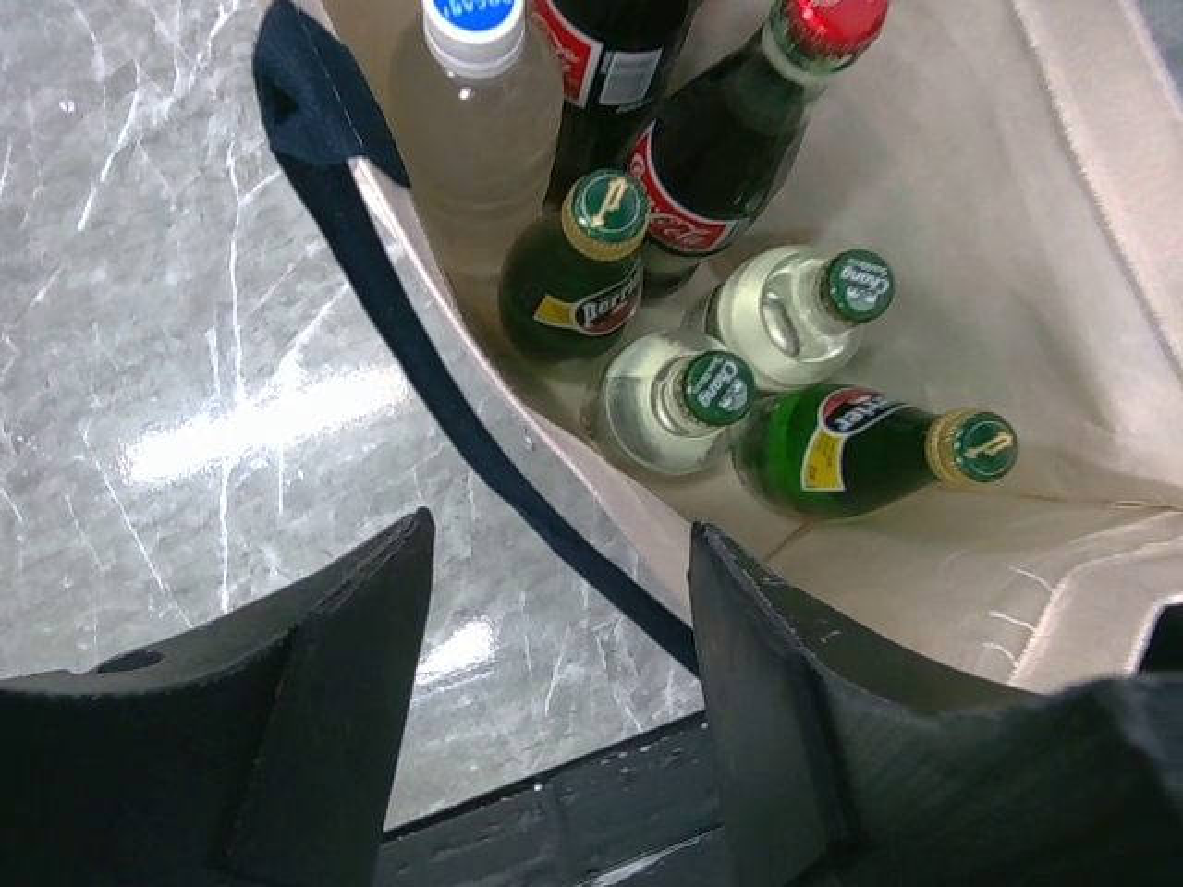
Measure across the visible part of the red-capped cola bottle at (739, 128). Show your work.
Real size ≈ 4.7 cm
Endpoints: (683, 87), (790, 166)
Size in pixels = √((790 − 683)² + (166 − 87)²) = 133 px
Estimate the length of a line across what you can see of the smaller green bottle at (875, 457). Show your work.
Real size ≈ 5.0 cm
Endpoints: (875, 392), (875, 509)
Size in pixels = 509 − 392 = 117 px
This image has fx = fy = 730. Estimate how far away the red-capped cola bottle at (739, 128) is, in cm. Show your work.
Depth = focal length × real size ÷ size in pixels = 730 × 4.7 ÷ 133 = 25.8 cm
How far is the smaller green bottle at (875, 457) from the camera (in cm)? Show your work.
Depth = focal length × real size ÷ size in pixels = 730 × 5.0 ÷ 117 = 31.2 cm
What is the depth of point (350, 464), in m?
0.402
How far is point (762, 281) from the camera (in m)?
0.310
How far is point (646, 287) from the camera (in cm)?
39.2
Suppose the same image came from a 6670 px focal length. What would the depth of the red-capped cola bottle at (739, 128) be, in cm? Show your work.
Depth = focal length × real size ÷ size in pixels = 6670 × 4.7 ÷ 133 = 235.7 cm
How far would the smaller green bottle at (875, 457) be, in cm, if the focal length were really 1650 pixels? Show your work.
Depth = focal length × real size ÷ size in pixels = 1650 × 5.0 ÷ 117 = 70.5 cm
